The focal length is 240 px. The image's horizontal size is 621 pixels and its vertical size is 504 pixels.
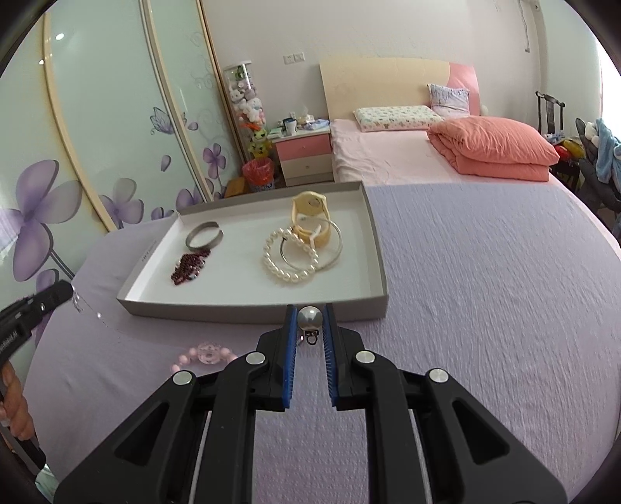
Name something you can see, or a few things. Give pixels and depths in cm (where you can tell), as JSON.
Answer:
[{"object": "white pearl bracelet", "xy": [289, 258]}, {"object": "folded coral quilt", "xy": [493, 149], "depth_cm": 80.1}, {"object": "cream-yellow band", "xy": [311, 217]}, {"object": "lilac-covered worktop", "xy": [485, 291], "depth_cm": 19.8}, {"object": "thin silver hoop", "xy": [330, 242]}, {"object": "silver cuff bangle", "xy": [205, 235]}]

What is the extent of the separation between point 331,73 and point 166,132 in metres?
1.391

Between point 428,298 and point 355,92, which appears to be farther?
point 355,92

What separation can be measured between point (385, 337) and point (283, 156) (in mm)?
1904

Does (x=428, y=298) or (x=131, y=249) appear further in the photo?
(x=131, y=249)

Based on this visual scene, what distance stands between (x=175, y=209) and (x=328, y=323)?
1.408 meters

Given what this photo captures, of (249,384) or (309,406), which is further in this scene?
(309,406)

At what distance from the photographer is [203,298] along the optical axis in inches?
10.31

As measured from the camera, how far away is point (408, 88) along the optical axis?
62.99 inches

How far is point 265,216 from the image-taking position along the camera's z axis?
36.4 cm

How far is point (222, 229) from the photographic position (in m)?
0.362

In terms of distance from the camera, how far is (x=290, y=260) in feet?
0.933

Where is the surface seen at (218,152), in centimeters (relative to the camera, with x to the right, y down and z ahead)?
(-73.8, -79.9, 171.8)

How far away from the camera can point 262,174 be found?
1841 mm

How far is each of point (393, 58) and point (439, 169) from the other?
131.0 cm

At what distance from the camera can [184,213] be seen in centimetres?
39.0

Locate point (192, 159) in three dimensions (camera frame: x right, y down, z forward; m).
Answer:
(-0.765, -0.604, 1.349)

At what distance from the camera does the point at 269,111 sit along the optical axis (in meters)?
1.903
